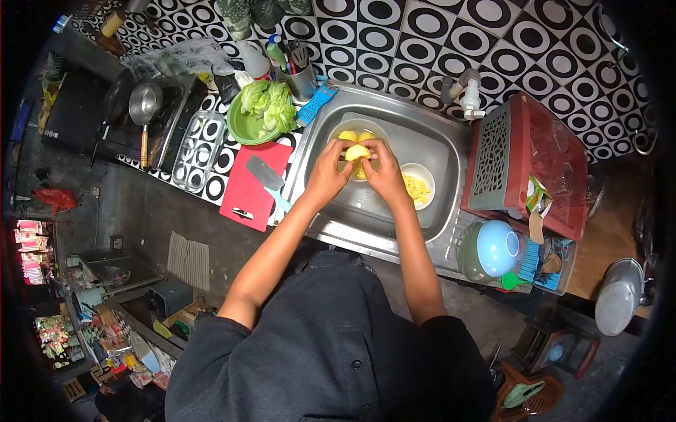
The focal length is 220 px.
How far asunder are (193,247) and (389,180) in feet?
5.663

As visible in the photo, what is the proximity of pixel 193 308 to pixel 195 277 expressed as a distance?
0.284 meters

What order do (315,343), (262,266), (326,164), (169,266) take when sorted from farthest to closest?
1. (169,266)
2. (326,164)
3. (262,266)
4. (315,343)

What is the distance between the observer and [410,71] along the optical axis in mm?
487

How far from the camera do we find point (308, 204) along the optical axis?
1.313 feet

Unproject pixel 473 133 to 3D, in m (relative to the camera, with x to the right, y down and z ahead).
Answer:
(0.465, -0.242, 0.602)

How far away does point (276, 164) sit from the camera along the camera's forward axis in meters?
0.647

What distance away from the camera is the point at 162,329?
823 millimetres

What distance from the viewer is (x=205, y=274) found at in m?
1.469

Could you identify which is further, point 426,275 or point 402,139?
point 402,139

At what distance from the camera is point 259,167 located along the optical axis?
646 mm

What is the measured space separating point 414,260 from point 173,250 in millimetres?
1967

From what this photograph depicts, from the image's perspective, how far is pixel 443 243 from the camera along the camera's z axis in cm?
61.2

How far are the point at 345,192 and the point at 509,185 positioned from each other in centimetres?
43.3

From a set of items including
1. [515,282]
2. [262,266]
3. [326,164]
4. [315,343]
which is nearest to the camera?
[315,343]

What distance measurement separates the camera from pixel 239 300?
1.035 ft

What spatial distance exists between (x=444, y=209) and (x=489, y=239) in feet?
0.643

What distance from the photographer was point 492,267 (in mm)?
508

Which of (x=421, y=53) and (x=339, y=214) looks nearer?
(x=421, y=53)

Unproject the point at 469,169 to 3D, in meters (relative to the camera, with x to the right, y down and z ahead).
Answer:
(0.416, -0.111, 0.583)

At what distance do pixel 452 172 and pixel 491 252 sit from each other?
291mm

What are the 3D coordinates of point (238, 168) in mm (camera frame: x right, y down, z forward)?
(-323, -119, 653)

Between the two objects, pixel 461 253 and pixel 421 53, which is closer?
pixel 421 53
